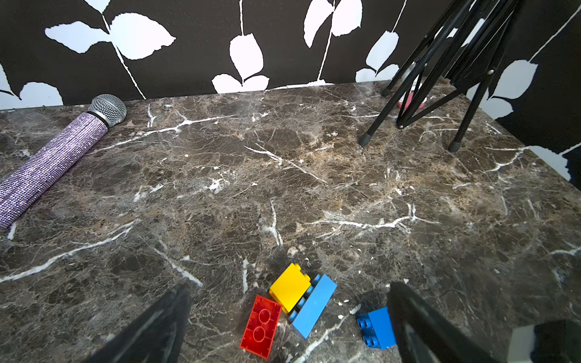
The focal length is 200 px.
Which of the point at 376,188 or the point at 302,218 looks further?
the point at 376,188

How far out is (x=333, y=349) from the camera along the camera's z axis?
23.4 centimetres

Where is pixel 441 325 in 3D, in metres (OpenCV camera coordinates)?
(0.051, 0.046, 0.066)

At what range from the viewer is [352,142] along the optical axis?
433 millimetres

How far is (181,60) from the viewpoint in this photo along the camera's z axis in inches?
17.22

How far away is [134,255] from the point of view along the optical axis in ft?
0.88

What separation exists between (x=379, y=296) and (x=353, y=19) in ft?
1.73

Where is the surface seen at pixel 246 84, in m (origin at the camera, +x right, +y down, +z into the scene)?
(-0.099, -0.218, 0.521)

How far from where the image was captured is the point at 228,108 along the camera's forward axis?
45.3cm

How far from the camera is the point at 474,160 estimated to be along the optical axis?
43.8 cm

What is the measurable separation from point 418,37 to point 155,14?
0.62 meters

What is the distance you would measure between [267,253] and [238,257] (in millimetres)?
40

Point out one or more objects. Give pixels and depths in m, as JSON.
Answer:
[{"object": "light-blue brick", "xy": [314, 305], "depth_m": 0.228}, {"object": "yellow brick", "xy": [289, 286], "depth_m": 0.237}, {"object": "red brick", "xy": [261, 326], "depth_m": 0.226}]

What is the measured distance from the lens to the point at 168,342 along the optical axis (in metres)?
0.08

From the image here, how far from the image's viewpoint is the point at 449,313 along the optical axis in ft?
0.87

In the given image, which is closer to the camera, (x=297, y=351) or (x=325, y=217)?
(x=297, y=351)

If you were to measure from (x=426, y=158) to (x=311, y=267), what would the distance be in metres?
0.33

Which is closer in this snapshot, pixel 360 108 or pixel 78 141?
pixel 78 141
